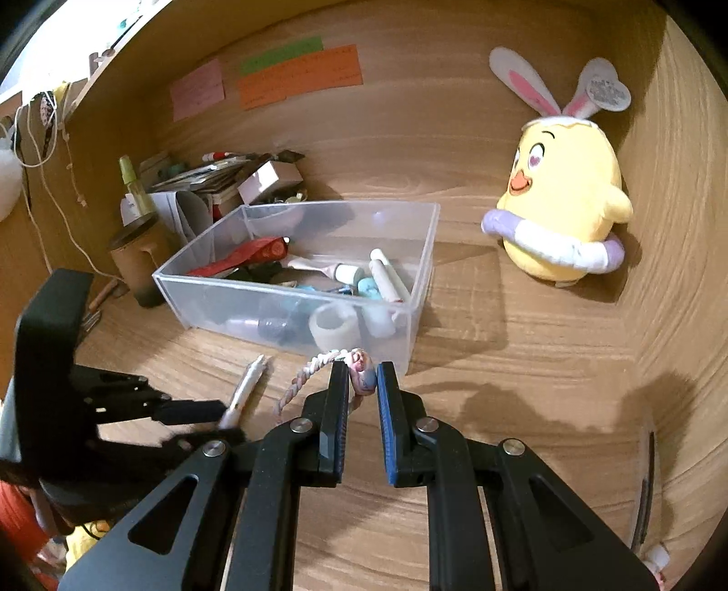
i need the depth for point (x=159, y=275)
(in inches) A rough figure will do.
9 in.
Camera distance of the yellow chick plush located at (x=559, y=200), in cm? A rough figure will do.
18 cm.
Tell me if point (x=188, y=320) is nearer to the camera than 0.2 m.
No.
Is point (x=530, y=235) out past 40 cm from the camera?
No.
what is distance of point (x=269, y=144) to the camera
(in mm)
388 mm.
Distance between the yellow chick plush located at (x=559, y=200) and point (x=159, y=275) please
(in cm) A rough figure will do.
38 cm.
